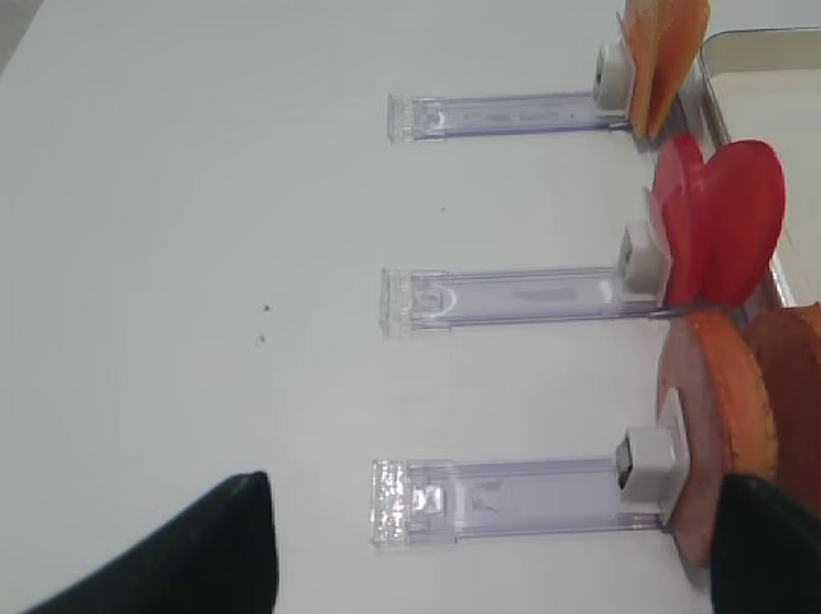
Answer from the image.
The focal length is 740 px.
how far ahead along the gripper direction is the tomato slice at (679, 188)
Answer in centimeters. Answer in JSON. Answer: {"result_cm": 24.0}
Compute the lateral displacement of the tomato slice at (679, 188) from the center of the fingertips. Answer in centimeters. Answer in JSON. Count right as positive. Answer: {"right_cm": 9.0}
